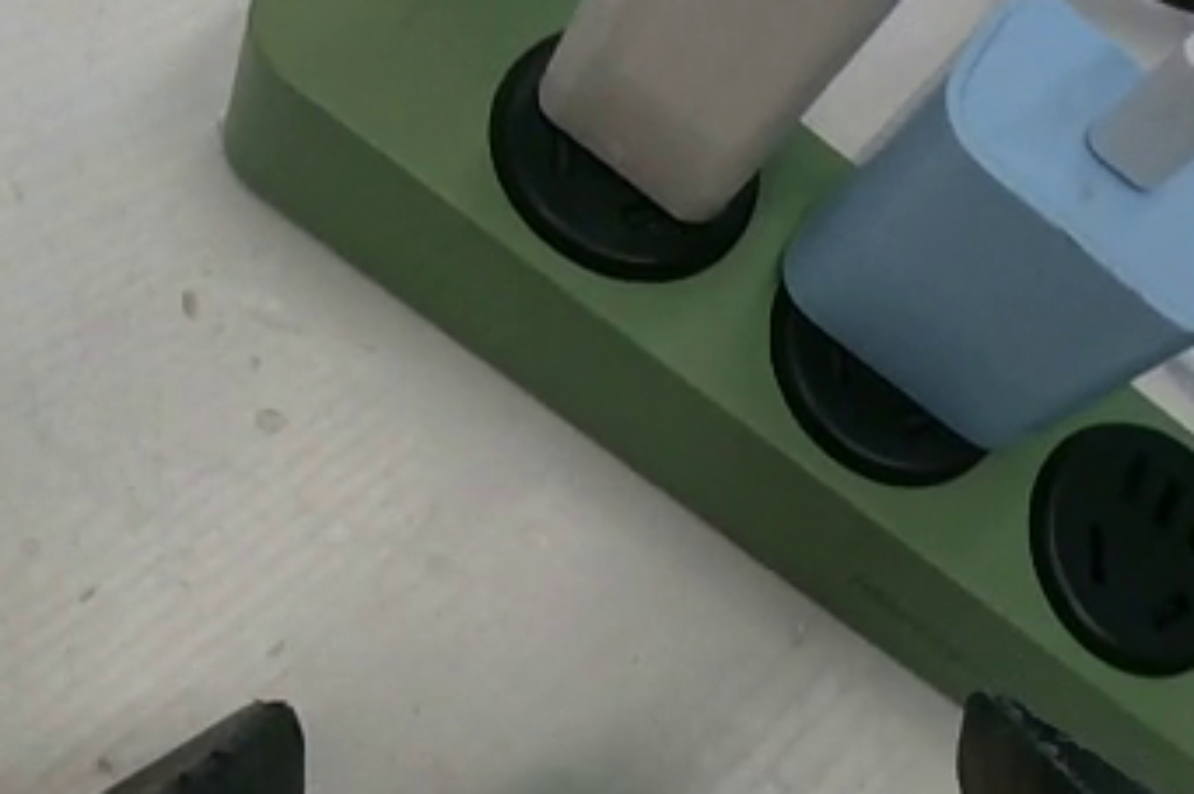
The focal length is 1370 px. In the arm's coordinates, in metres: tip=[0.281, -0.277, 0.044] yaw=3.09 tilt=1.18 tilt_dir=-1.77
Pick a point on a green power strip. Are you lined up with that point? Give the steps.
Green power strip: at (400, 12)
Spot straight below the gripper: (549, 763)
Gap right in the image ~ -0.031 m
Gap up in the image ~ 0.090 m
Image right, in the arm's axes = (cos(yaw), sin(yaw)) = (cos(3.09), sin(3.09)) = (-0.999, 0.052)
Image up, in the arm's axes = (-sin(yaw), cos(yaw)) = (-0.052, -0.999)
Move = gap right * image right + gap up * image up = -0.031 * (-0.999, 0.052) + 0.090 * (-0.052, -0.999) = (0.026, -0.092) m
Target = tip + move = (0.281, -0.277) + (0.026, -0.092) = (0.307, -0.369) m
Distance to move = sqrt(0.026**2 + (-0.092)**2) = 0.096 m
Lined up (within 0.02 m)? 0.096 >= 0.02, so no
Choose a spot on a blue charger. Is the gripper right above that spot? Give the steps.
Blue charger: at (1003, 274)
Spot straight below the gripper: (549, 763)
Gap right in the image ~ 0.035 m
Gap up in the image ~ 0.049 m
Image right, in the arm's axes = (cos(yaw), sin(yaw)) = (cos(3.09), sin(3.09)) = (-0.999, 0.052)
Image up, in the arm's axes = (-sin(yaw), cos(yaw)) = (-0.052, -0.999)
Move = gap right * image right + gap up * image up = 0.035 * (-0.999, 0.052) + 0.049 * (-0.052, -0.999) = (-0.038, -0.047) m
Target = tip + move = (0.281, -0.277) + (-0.038, -0.047) = (0.243, -0.324) m
Distance to move = sqrt((-0.038)**2 + (-0.047)**2) = 0.060 m
Lined up (within 0.02 m)? 0.060 >= 0.02, so no
